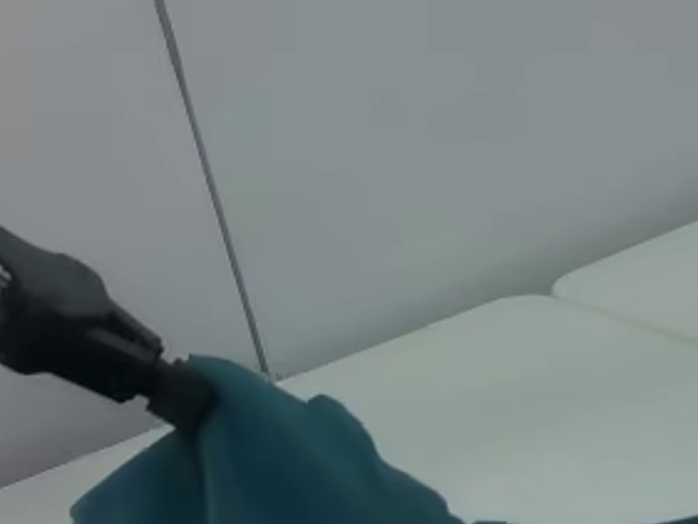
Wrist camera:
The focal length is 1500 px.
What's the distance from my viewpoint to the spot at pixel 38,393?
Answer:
34.4 in
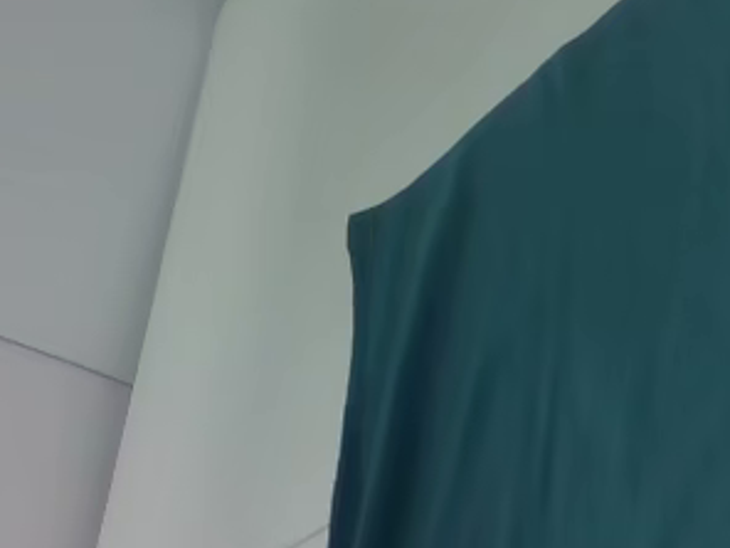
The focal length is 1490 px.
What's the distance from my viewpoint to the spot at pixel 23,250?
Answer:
44.6 in
